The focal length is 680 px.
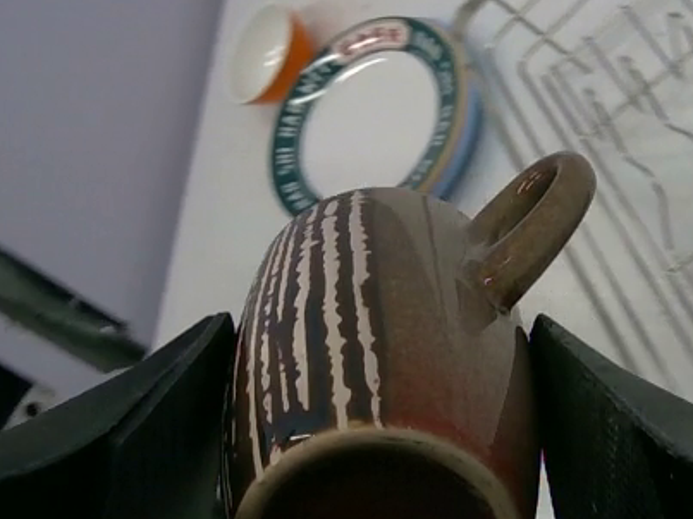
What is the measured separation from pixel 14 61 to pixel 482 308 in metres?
0.820

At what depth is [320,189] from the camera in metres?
0.590

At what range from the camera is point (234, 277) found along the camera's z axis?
0.757 m

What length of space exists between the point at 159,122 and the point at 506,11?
53.8 cm

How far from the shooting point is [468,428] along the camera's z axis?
0.098 metres

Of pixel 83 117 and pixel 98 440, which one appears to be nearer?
pixel 98 440

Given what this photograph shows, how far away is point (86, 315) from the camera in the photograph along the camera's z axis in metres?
0.217

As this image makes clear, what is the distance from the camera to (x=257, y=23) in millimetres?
742

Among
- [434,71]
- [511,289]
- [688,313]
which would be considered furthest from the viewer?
[434,71]

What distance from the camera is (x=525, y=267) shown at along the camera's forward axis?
0.124m

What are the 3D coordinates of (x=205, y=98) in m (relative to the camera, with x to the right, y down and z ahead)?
(-0.188, -0.216, 0.907)

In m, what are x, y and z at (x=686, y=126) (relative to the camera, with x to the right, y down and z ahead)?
(0.211, -0.082, 0.402)

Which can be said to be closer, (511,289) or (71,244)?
(511,289)

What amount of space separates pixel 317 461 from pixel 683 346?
0.349 meters

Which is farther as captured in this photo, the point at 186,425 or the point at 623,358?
the point at 623,358

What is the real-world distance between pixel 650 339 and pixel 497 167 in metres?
0.175

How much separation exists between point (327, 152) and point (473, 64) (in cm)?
15.0

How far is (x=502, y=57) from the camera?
0.524 meters

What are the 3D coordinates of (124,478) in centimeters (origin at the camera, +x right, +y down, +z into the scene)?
(-2.3, 2.3, 7.4)

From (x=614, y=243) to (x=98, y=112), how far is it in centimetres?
67.0

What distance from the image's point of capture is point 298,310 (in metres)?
0.118

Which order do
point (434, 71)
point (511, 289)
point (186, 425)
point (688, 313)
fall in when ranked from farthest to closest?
1. point (434, 71)
2. point (688, 313)
3. point (511, 289)
4. point (186, 425)

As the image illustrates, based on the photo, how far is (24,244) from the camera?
806mm
